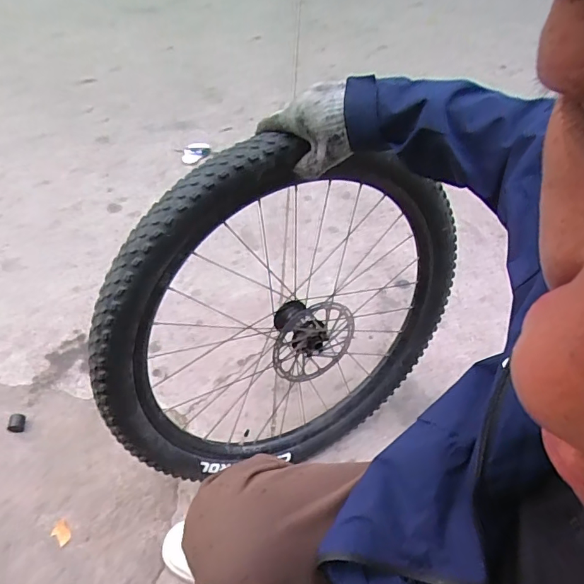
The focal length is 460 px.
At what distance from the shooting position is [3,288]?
118.5 cm

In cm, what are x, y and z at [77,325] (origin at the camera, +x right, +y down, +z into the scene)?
(-52.9, 8.3, 114.3)

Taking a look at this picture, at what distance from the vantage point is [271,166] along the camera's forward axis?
1.859 ft

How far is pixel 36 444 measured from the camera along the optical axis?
958 millimetres

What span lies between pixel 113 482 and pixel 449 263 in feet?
2.558

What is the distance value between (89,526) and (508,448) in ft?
2.767

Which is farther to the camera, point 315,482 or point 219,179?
point 219,179

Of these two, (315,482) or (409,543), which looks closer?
(409,543)

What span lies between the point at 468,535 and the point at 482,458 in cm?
16.7

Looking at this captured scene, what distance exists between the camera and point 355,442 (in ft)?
3.236

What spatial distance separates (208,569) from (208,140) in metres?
1.424

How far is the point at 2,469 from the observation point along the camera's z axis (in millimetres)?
919

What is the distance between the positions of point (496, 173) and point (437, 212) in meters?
0.279

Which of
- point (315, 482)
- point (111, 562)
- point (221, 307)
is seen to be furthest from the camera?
point (221, 307)

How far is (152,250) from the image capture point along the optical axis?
1.835 ft

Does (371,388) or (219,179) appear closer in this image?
(219,179)

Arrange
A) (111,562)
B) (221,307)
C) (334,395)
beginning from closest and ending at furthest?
(111,562), (334,395), (221,307)

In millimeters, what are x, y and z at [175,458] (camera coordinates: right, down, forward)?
(-191, 272, 760)

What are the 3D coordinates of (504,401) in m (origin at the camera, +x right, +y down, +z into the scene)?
(0.127, 0.065, 0.277)

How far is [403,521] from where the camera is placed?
0.405 metres

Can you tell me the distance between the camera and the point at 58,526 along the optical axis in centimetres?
85.6

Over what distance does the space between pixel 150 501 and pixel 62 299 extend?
0.581m

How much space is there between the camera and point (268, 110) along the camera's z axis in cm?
171.2
